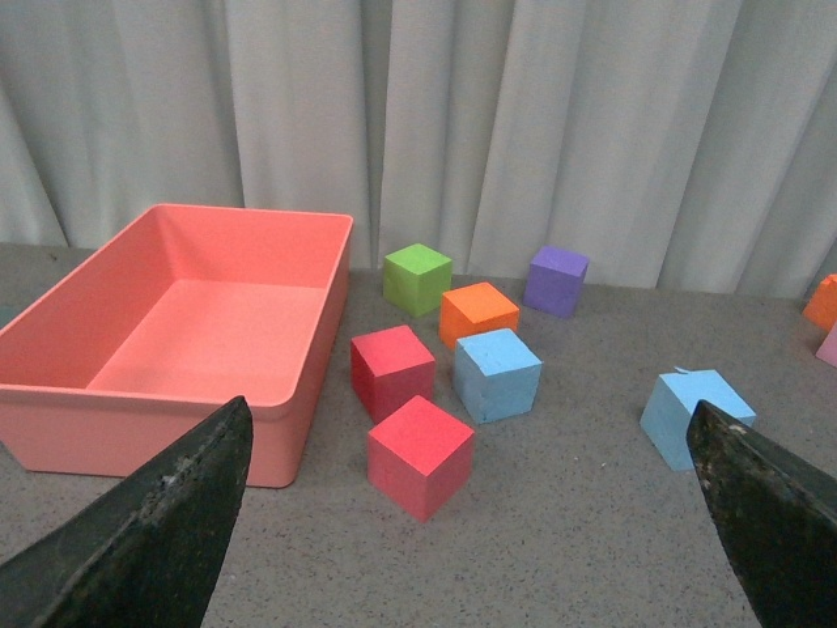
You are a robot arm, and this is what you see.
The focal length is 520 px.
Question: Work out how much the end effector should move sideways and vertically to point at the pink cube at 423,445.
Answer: Left by 6 mm, then down by 207 mm.

